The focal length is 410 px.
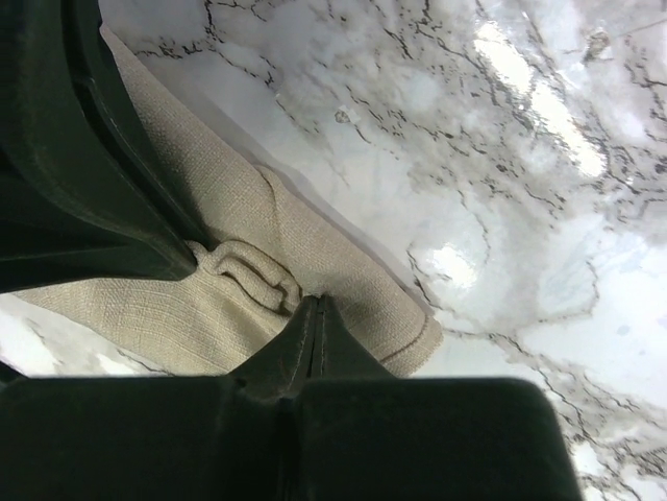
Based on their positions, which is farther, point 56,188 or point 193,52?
point 193,52

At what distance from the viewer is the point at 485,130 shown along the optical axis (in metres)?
0.12

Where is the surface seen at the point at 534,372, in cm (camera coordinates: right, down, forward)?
(8.0, 4.8, 16.4)

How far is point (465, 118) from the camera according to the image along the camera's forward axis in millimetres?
120

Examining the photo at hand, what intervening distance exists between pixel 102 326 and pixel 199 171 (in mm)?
68

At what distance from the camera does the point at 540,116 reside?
117 millimetres

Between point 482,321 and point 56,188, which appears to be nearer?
point 56,188

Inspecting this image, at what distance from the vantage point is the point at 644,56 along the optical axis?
106 millimetres

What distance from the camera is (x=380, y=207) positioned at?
0.14 m

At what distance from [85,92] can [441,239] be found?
108 millimetres

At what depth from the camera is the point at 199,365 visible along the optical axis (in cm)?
15.0

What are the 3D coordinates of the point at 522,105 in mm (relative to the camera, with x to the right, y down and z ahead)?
(53, -42, 116)

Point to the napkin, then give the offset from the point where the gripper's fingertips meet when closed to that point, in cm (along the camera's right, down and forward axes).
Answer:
[323,245], offset (0.2, -2.2, -1.2)

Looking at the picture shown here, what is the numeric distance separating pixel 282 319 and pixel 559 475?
126 mm

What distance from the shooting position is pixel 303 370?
0.09 m

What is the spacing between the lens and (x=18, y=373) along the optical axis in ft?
0.71

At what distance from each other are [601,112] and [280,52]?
9.3cm

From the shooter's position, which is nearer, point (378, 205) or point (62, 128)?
point (62, 128)
